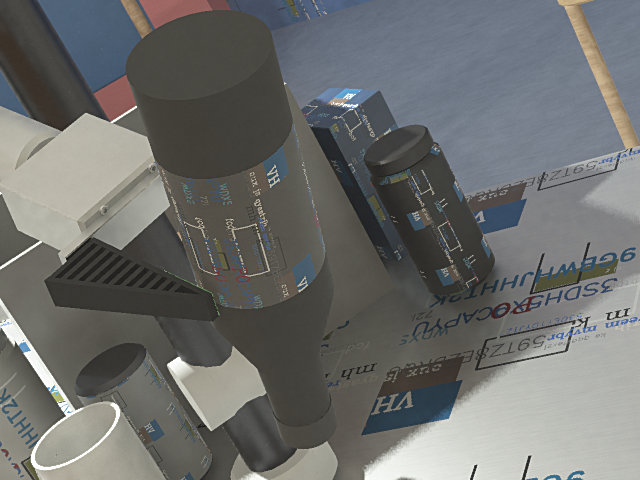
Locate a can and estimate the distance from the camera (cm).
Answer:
[147, 409], 114.2 cm

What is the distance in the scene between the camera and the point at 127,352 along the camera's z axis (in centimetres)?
115.8

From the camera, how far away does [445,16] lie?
4.308m

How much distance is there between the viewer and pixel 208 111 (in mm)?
551

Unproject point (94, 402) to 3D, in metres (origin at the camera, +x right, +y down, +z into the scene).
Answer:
(-0.179, 0.129, 1.135)

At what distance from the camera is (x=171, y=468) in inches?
45.73

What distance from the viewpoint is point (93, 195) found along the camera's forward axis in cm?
67.7

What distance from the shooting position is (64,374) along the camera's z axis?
3.954 feet

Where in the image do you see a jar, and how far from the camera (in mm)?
(429, 210), 1202 mm

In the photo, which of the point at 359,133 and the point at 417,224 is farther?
the point at 359,133

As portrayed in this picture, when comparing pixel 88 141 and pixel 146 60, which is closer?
pixel 146 60

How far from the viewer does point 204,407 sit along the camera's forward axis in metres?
1.034

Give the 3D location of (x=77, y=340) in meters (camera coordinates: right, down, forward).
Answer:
(-0.204, 0.084, 1.203)

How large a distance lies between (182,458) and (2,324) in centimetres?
60.2

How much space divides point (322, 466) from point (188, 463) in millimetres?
141

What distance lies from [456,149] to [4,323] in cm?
189.7

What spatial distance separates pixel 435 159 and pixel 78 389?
1.143ft

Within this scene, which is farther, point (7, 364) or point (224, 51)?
point (7, 364)

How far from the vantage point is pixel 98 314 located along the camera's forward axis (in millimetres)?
1205
